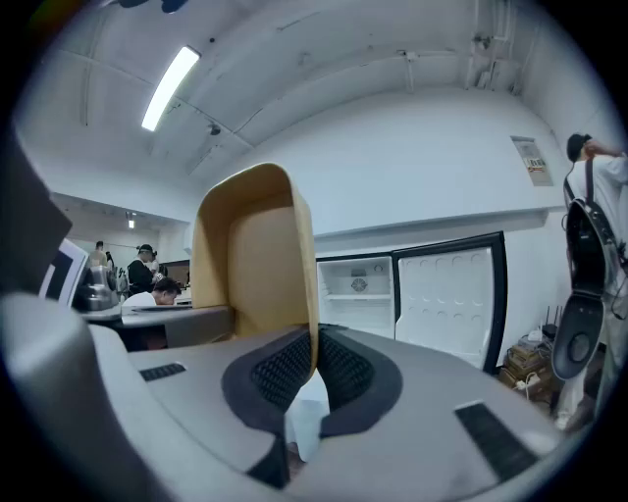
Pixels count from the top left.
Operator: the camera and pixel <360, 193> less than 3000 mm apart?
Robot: yes
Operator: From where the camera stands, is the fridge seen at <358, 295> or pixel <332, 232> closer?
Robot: the fridge seen at <358, 295>
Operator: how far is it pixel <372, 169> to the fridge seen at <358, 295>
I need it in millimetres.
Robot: 1091 mm
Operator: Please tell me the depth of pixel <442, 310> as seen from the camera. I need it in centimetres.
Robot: 39.3 cm
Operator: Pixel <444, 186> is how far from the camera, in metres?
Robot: 0.898 m
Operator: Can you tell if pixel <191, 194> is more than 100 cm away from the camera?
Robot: yes
